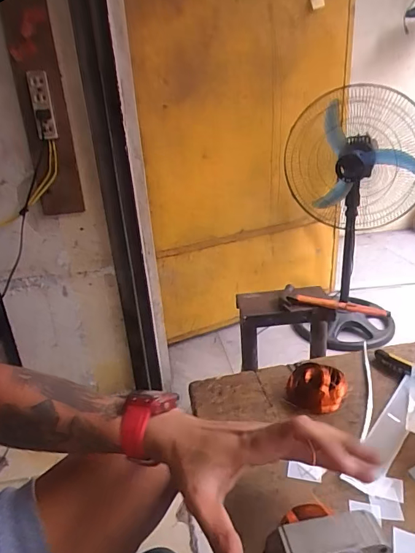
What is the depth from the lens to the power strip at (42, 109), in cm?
88.7
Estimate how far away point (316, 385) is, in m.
0.462
